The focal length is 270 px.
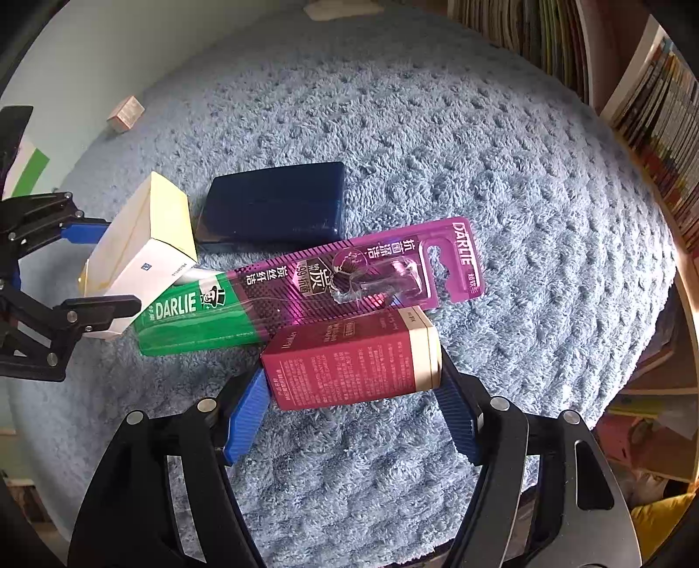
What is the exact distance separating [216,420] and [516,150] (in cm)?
27.0

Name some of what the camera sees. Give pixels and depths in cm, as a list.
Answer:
- green toothpaste box [197, 319]: 15.6 cm
- dark blue box [275, 201]: 15.6 cm
- purple toothbrush pack [371, 267]: 14.5 cm
- dark red box [350, 358]: 9.6 cm

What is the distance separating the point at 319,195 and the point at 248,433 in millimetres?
130

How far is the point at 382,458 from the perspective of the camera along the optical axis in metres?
0.137

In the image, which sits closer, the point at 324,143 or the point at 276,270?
the point at 276,270

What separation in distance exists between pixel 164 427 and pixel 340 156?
20.2 centimetres

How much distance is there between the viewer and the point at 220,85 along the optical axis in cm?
24.5

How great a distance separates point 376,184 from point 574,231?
165 millimetres

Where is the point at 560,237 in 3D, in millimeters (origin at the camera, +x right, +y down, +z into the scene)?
(160, -37, 158)

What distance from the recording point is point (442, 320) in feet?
0.498

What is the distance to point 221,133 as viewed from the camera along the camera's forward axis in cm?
21.6

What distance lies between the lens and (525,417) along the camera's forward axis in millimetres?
62

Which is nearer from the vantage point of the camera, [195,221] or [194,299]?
[194,299]

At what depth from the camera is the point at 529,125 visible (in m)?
0.186

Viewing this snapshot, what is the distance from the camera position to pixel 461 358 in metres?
0.145

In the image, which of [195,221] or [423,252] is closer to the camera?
[423,252]

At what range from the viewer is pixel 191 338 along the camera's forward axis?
6.17 inches

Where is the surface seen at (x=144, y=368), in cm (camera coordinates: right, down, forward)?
(-17.2, 6.9, 16.4)
